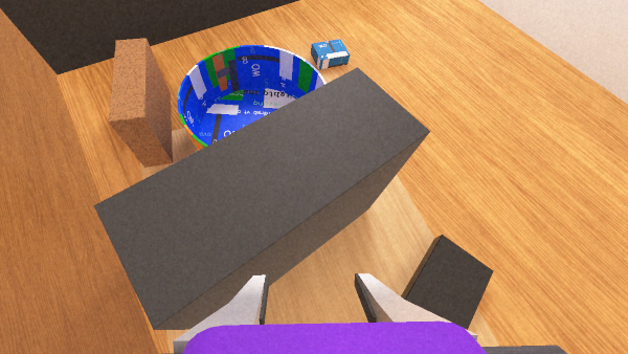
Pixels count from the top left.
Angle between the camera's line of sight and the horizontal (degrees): 61
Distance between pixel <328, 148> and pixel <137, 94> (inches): 10.3
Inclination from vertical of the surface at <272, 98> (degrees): 90
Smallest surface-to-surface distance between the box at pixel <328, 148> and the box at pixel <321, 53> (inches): 8.3
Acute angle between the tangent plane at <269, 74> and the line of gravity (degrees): 7
